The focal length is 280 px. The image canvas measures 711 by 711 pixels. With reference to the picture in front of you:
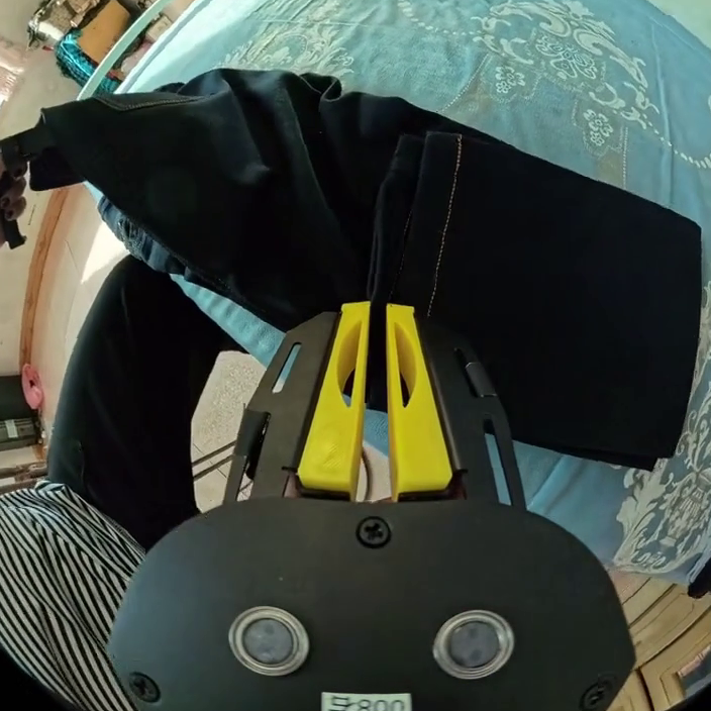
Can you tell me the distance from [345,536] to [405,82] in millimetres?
374

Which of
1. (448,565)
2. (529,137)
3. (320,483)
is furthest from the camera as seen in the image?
(529,137)

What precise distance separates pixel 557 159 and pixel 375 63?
0.243m

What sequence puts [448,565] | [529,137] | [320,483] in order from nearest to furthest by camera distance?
[448,565] → [320,483] → [529,137]

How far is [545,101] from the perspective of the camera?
0.173 m

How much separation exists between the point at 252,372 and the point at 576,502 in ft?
3.031

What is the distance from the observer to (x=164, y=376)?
328mm

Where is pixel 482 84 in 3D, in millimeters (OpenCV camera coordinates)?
(133, -284, 190)

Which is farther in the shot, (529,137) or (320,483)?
(529,137)

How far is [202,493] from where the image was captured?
3.587 feet

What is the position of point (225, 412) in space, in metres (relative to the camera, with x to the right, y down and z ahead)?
(-0.479, 0.219, 0.991)

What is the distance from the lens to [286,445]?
0.230 ft

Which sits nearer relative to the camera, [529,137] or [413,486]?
[413,486]

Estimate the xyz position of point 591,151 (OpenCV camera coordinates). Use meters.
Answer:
(0.234, -0.192, 0.168)

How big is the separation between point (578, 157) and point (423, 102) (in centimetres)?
17.0

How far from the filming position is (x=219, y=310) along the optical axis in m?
0.266

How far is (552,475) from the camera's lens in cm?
20.1

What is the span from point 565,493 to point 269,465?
0.869 feet

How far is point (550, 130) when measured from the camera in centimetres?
17.8

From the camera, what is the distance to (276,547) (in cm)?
4.7

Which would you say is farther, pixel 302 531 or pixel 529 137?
pixel 529 137

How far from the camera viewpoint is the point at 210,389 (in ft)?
3.320

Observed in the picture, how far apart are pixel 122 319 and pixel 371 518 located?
38.6 centimetres
